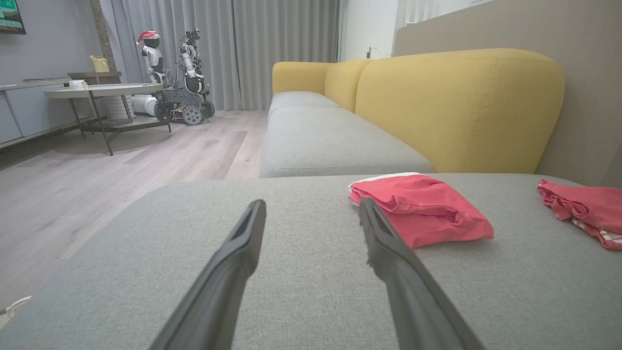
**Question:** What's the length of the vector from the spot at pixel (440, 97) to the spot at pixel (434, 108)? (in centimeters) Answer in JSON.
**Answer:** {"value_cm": 4.4}

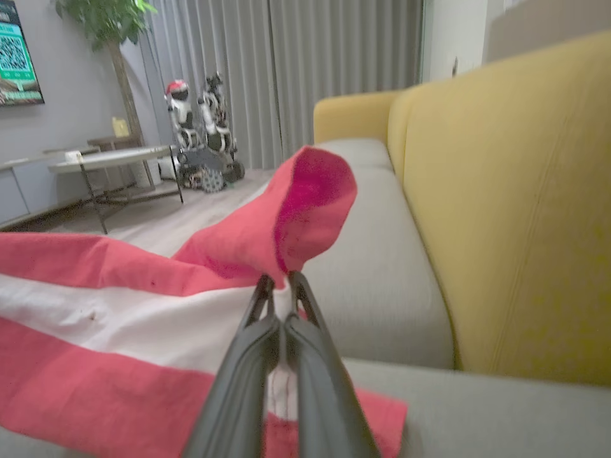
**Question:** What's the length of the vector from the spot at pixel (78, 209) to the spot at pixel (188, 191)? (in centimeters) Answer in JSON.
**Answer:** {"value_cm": 93.8}

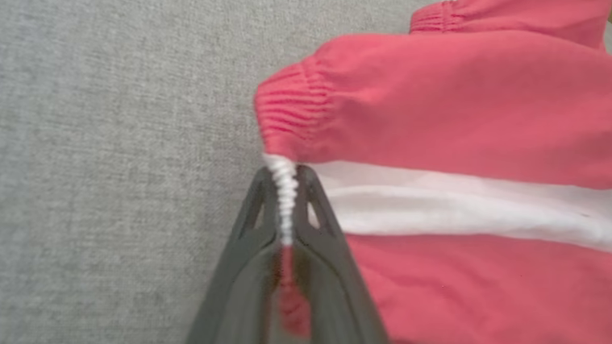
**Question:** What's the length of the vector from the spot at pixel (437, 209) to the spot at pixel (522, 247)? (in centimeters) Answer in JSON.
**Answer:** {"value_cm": 4.4}

